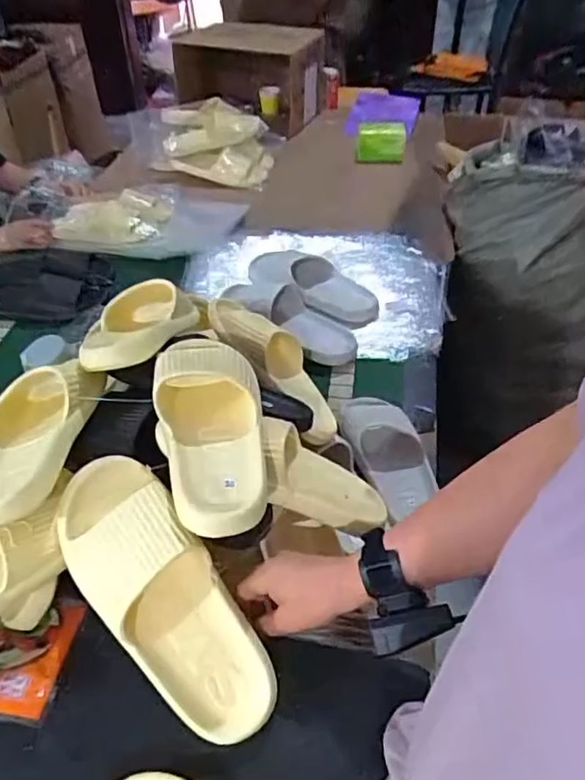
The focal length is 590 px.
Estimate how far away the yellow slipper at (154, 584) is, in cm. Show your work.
Edges: (77, 473), (254, 734)
True size across the view ~ 27.5 cm
Apparent size = sqrt((254 - 77)**2 + (734 - 473)**2) = 315 px
Distance from the camera = focal length * true size / apparent size = 590 * 27.5 / 315 = 51.5 cm
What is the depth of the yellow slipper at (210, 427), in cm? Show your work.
Edges: (201, 340), (220, 538)
True size across the view ~ 19.7 cm
Apparent size = sqrt((220 - 201)**2 + (538 - 340)**2) = 199 px
Distance from the camera = focal length * true size / apparent size = 590 * 19.7 / 199 = 58.4 cm
